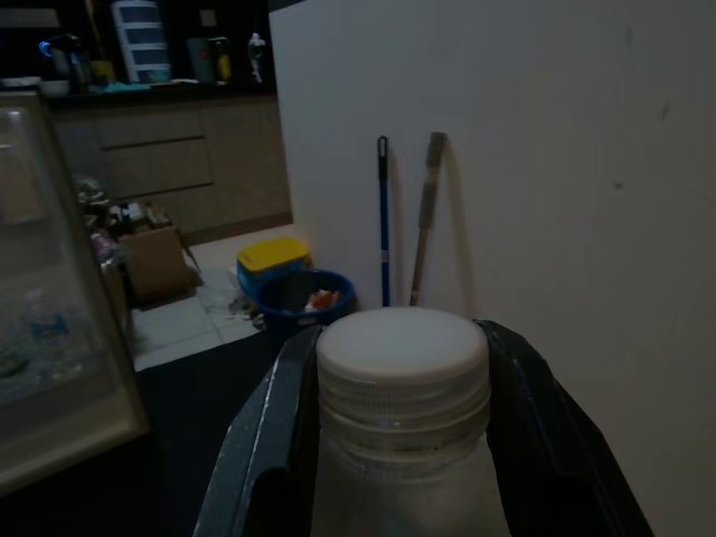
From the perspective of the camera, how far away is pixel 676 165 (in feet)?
1.558

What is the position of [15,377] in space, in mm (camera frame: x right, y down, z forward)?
(-618, 206, 814)

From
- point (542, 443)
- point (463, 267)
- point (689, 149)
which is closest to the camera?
point (542, 443)

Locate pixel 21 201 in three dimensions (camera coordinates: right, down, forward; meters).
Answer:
(-0.562, -0.103, 0.754)

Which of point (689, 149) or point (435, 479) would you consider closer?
point (435, 479)

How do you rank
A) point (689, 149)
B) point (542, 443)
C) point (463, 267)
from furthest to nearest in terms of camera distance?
point (463, 267)
point (689, 149)
point (542, 443)

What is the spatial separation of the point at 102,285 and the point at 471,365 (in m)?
0.989

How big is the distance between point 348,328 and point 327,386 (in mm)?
14

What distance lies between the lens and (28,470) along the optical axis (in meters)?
0.958

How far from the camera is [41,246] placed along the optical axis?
0.823 meters

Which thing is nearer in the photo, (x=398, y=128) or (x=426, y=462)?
(x=426, y=462)

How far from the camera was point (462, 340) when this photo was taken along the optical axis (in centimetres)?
8.4

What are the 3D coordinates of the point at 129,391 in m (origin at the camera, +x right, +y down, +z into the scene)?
(-0.516, 0.289, 1.019)

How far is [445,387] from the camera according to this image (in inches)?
2.98

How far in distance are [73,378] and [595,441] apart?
1027 millimetres

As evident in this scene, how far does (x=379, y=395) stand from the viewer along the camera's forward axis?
0.254ft

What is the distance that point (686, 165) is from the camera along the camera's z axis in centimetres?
46.8

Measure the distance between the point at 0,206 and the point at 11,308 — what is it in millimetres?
189

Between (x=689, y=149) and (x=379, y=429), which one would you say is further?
(x=689, y=149)

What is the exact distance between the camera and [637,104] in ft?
1.619

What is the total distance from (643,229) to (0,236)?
987 mm

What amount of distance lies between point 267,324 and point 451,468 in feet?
3.781

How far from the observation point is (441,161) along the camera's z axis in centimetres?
81.5
